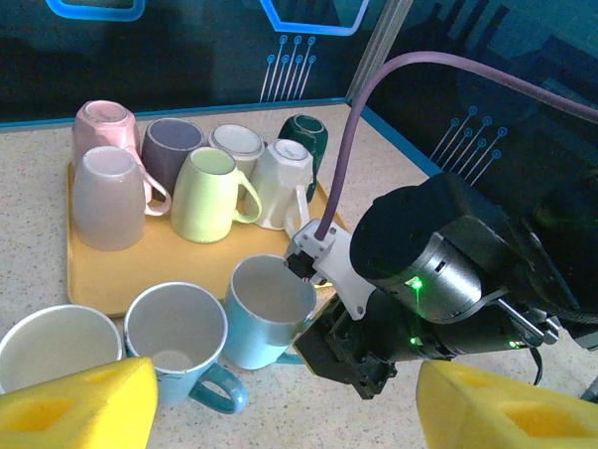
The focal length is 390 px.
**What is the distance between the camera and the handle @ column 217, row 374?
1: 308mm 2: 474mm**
1

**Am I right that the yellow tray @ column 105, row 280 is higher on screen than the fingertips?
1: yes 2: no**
1

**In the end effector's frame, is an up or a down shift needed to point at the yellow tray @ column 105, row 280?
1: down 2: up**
1

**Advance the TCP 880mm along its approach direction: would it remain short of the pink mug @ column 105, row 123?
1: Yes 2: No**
2

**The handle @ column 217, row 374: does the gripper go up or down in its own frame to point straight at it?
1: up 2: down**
2

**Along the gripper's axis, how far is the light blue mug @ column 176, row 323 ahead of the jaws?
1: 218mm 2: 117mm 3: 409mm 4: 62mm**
1

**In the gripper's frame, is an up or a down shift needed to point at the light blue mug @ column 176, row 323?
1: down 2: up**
1

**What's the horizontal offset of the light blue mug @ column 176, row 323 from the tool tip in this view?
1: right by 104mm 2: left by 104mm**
2

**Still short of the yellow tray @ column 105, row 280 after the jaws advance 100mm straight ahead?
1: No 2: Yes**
2

